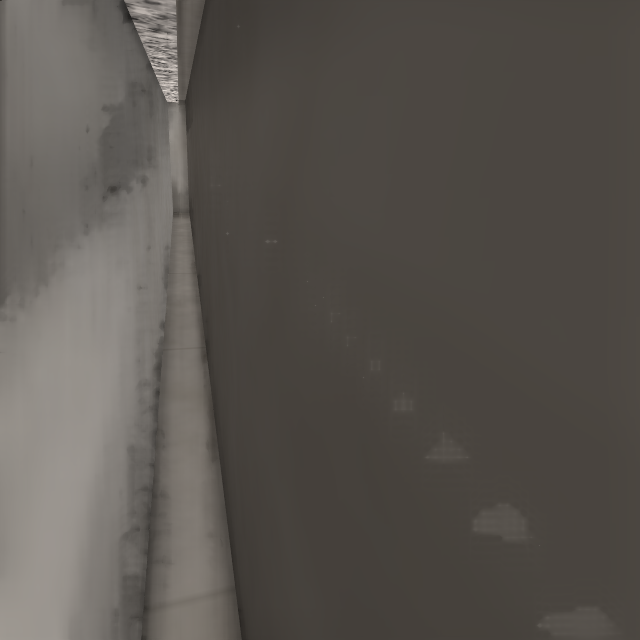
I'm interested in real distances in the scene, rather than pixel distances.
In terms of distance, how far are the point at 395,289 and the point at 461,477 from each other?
1.91 inches

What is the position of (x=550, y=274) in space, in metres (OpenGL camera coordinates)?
(0.035, 0.007, -0.063)

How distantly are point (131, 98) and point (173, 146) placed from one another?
2856 millimetres

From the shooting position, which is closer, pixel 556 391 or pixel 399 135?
pixel 556 391

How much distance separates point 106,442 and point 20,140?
0.904 feet

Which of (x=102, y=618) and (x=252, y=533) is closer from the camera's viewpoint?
(x=102, y=618)

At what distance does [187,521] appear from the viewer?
0.729 metres

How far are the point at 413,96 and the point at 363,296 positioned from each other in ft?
0.186

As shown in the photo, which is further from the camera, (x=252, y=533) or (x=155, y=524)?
(x=155, y=524)

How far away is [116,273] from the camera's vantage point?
0.481 m

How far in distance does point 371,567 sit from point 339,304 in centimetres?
8.8

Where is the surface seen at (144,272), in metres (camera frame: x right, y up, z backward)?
(-0.347, 0.094, -0.811)

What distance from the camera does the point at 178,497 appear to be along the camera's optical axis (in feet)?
2.541

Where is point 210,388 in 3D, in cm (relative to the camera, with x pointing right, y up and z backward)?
(-29.7, -18.6, -111.5)

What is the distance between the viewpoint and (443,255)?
8.9cm

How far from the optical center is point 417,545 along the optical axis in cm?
10.5

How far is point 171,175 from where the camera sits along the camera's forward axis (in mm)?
3337

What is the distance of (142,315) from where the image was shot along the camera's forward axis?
0.742 m

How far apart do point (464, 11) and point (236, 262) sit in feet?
1.265

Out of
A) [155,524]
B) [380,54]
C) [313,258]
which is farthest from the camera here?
[155,524]

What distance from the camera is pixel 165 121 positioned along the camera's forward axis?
8.136ft

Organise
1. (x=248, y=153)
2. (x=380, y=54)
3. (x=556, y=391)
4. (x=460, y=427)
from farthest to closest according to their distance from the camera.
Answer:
1. (x=248, y=153)
2. (x=380, y=54)
3. (x=460, y=427)
4. (x=556, y=391)

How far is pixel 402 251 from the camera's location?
0.347ft
